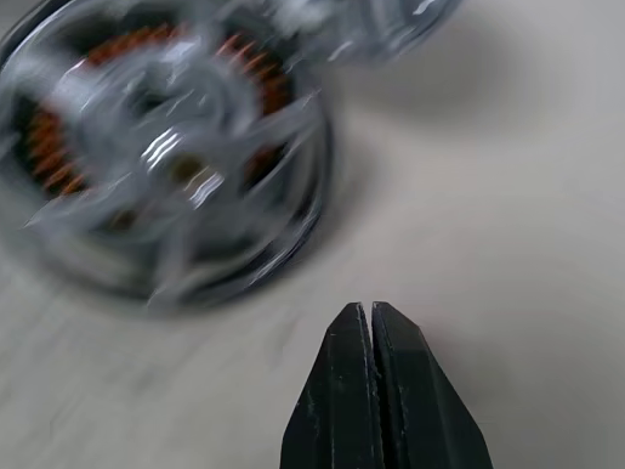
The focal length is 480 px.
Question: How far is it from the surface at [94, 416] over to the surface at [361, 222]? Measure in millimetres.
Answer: 96

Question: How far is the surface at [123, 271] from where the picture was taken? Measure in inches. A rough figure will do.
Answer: 6

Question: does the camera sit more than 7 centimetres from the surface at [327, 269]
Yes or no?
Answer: yes

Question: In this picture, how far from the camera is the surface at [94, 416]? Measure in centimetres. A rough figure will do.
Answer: 13

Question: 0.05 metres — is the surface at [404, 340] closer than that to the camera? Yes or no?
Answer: no

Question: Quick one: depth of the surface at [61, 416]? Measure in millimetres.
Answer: 132

